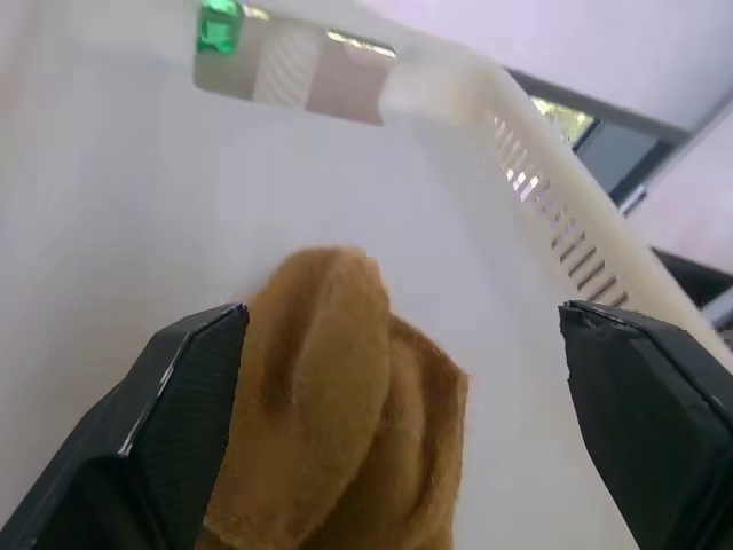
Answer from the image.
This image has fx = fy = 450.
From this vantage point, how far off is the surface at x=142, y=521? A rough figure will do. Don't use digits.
Six centimetres

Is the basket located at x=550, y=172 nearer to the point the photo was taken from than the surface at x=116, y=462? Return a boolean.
False

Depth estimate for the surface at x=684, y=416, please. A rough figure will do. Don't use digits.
Six centimetres

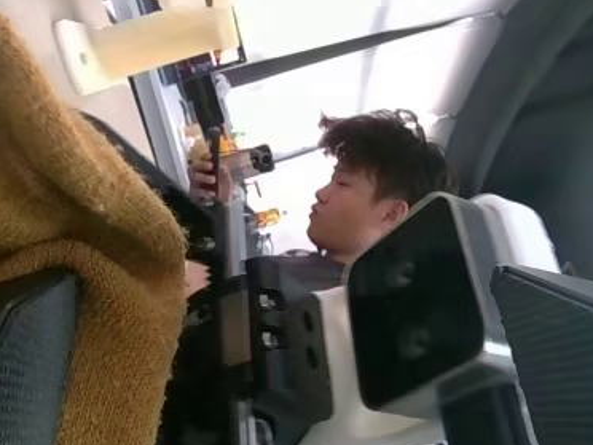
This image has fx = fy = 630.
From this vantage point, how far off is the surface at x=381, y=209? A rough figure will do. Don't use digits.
Ninety-two centimetres

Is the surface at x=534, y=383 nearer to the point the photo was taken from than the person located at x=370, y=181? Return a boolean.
True

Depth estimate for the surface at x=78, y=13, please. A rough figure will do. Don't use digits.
Forty-five centimetres

